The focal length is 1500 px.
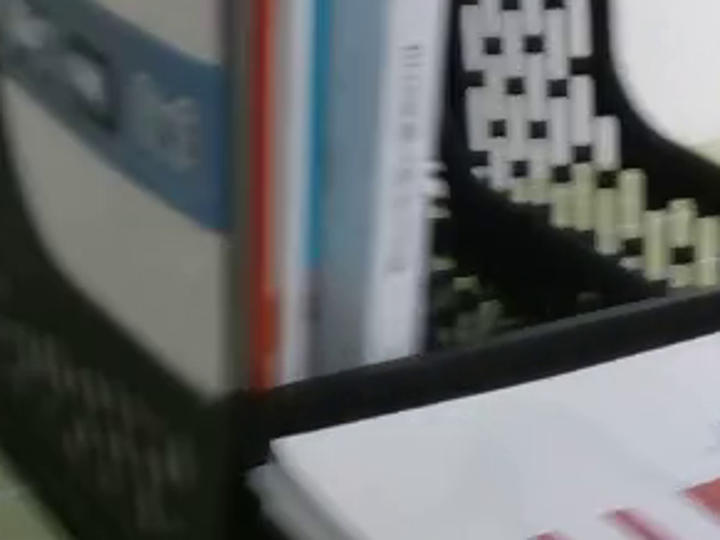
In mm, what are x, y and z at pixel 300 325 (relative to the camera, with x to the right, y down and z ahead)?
(-15, 15, 396)

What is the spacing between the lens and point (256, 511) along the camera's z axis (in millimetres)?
406

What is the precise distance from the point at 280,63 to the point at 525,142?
0.32 m

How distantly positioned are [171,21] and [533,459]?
143mm

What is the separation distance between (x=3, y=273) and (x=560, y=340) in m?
0.19

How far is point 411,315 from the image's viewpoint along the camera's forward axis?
0.42 m

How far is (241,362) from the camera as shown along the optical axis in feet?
1.28

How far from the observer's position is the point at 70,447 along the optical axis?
489mm

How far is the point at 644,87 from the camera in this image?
0.85 metres

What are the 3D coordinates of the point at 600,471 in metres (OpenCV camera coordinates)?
(0.061, 0.052, 0.392)

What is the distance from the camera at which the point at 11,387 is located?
52.2 centimetres

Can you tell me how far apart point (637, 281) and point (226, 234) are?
0.26m

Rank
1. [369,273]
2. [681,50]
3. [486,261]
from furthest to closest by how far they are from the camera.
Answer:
[681,50] → [486,261] → [369,273]

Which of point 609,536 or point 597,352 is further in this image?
point 597,352

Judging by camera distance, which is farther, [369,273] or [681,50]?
[681,50]

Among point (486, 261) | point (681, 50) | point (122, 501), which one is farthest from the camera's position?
point (681, 50)

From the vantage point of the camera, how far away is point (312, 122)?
362 millimetres

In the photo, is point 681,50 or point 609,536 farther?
point 681,50

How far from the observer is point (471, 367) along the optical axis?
42.9 cm

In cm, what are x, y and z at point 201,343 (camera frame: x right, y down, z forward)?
(-4.2, 1.9, 39.6)

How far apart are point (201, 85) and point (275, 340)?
0.235ft

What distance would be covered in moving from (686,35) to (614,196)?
263mm

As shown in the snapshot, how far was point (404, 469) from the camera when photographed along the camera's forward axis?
15.00 inches
